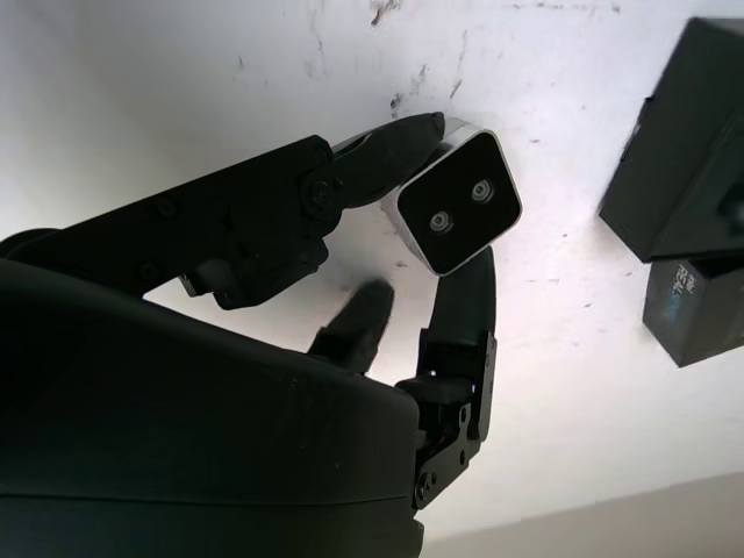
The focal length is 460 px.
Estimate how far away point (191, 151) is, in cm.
14.8
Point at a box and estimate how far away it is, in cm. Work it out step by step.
Location: (672, 202)
Edges: (671, 55), (671, 258)
Apparent span = 258 - 55 = 203 px
Actual span: about 7.4 cm
Depth = focal length * actual span / apparent span = 460 * 7.4 / 203 = 16.8 cm
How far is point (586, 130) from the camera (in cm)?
17.1
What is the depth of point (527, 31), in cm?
14.3
